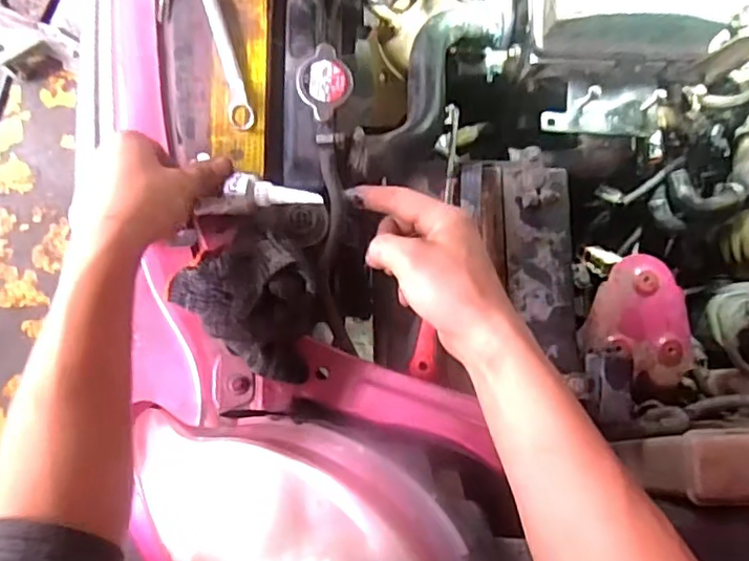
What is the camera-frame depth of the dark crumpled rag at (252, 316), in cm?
47.3
